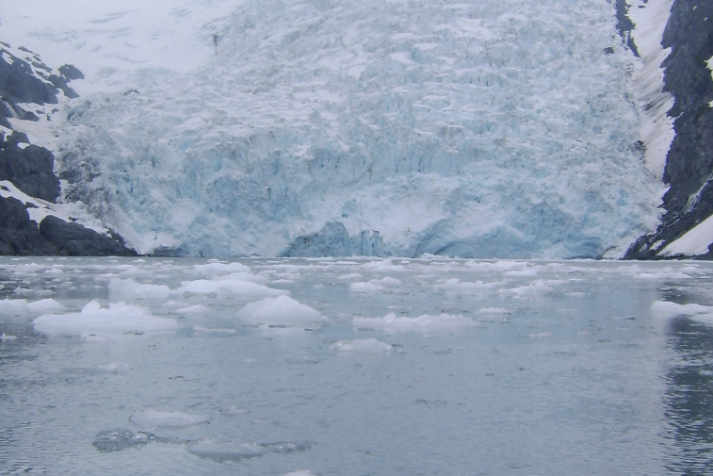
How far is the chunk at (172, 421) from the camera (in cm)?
652.0
